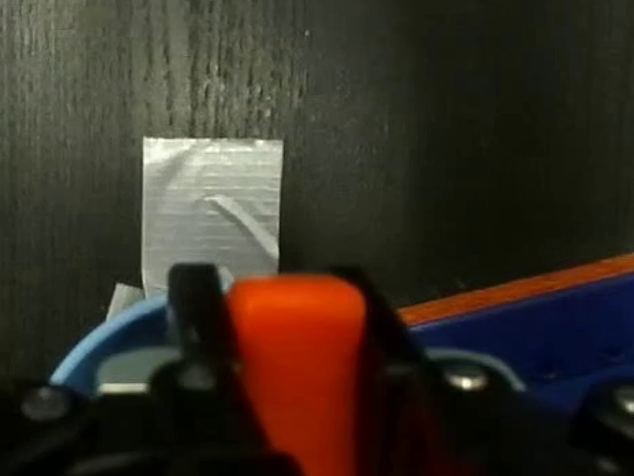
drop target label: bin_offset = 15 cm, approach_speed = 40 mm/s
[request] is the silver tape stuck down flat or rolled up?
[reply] stuck down flat
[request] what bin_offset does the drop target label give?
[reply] The label gives a bin_offset of 15 cm.
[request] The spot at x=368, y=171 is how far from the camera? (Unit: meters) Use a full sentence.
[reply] The spot at x=368, y=171 has a depth from the camera of 0.351 m.
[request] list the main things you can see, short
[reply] dark wood-grain surface, silver tape, light blue rounded object, blue object with orange edge, black and orange gripper parts
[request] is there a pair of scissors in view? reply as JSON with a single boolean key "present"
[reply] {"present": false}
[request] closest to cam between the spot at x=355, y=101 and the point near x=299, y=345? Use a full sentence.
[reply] Looking at the spot at x=355, y=101 and the point near x=299, y=345, what sits nearer the lens is the point near x=299, y=345.
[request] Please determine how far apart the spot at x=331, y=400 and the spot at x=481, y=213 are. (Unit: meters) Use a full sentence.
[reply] The 3D distance between the spot at x=331, y=400 and the spot at x=481, y=213 comes to 0.208 m.
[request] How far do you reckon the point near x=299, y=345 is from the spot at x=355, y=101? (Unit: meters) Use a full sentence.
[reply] The vector from the point near x=299, y=345 to the spot at x=355, y=101 has a length of 0.201 m.
